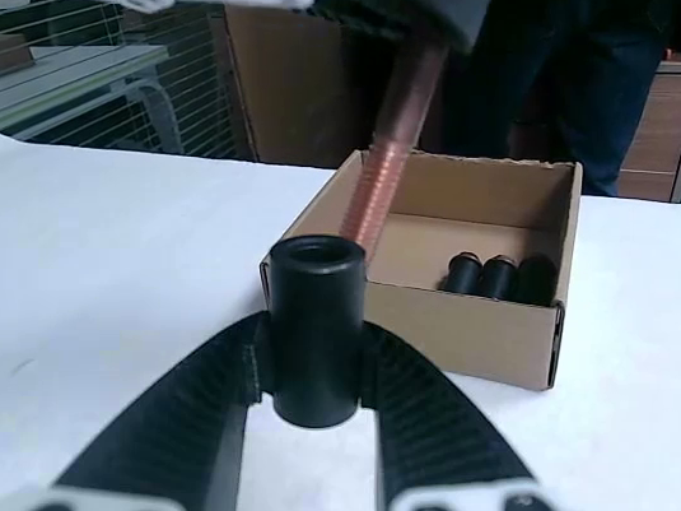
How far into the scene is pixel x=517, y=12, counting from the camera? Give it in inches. about 33.3 inches
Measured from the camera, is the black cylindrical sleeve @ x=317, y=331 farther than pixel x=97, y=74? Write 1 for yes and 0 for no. 0
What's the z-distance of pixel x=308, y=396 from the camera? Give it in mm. about 126 millimeters
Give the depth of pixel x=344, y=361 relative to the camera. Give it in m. about 0.125 meters
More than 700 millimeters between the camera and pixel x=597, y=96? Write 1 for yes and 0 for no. 1
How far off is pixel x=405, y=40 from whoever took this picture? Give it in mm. about 132 millimeters
